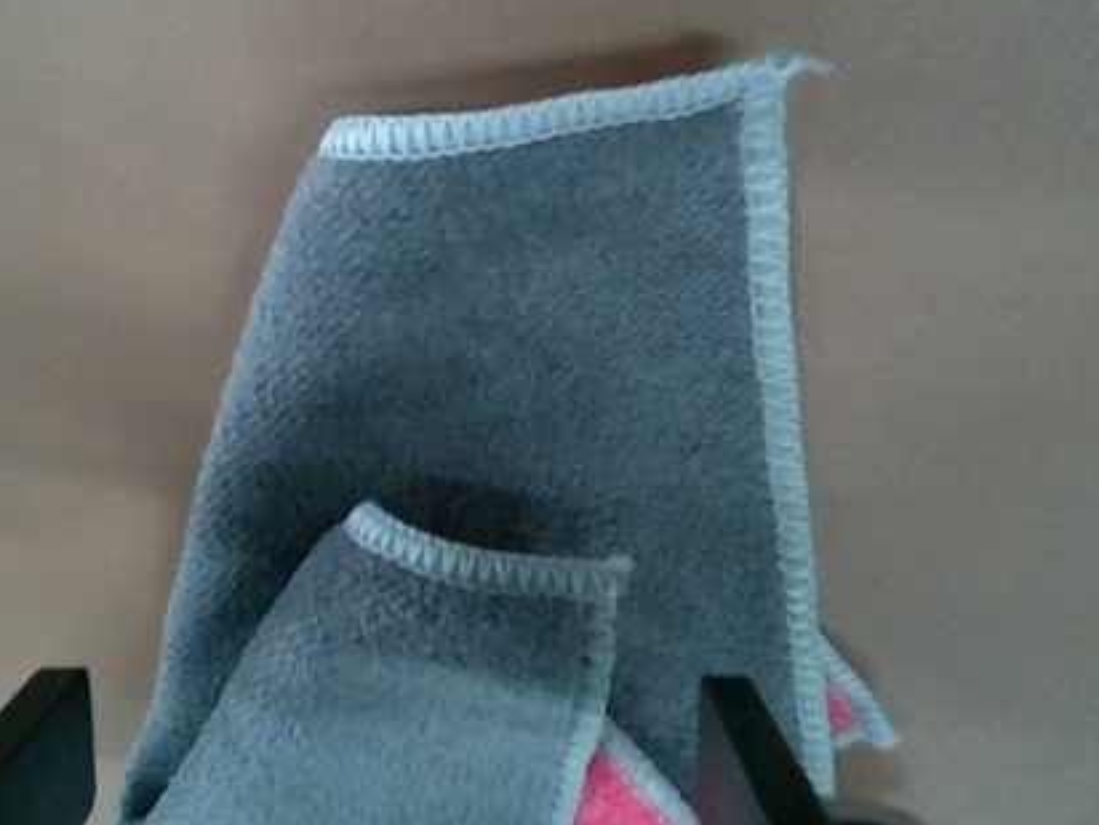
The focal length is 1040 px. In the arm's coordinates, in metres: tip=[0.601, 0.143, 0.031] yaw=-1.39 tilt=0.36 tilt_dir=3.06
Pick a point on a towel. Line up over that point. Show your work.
Towel: at (500, 500)
Going straight down, the gripper lands at: (410, 668)
Offset right in the image ≈ 0.014 m
Offset up in the image ≈ 0.019 m
Image right, in the arm's axes = (cos(yaw), sin(yaw)) = (cos(-1.39), sin(-1.39)) = (0.180, -0.984)
Image up, in the arm's axes = (-sin(yaw), cos(yaw)) = (0.984, 0.180)
Move = offset right × image right + offset up × image up = 0.014 × (0.180, -0.984) + 0.019 × (0.984, 0.180) = (0.021, -0.010) m
New position = tip + move = (0.601, 0.143) + (0.021, -0.010) = (0.622, 0.133) m
Distance to move = √(0.021² + (-0.010)²) = 0.023 m
Lined up already (within 0.02 m)? 0.023 ≥ 0.02, so no
